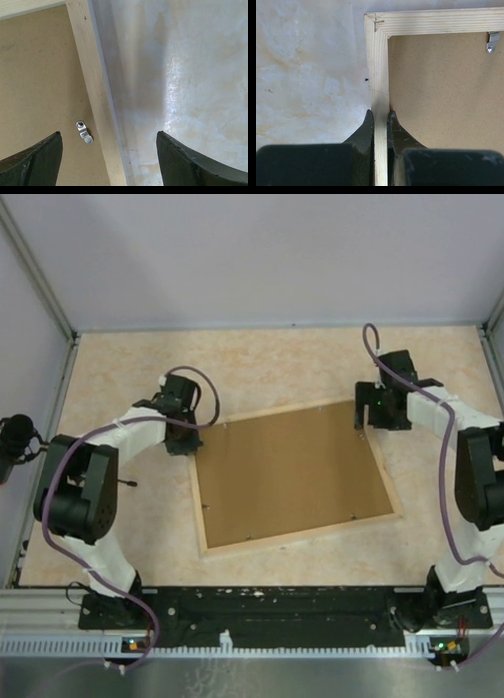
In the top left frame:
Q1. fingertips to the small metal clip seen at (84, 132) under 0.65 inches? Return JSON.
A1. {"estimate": false}

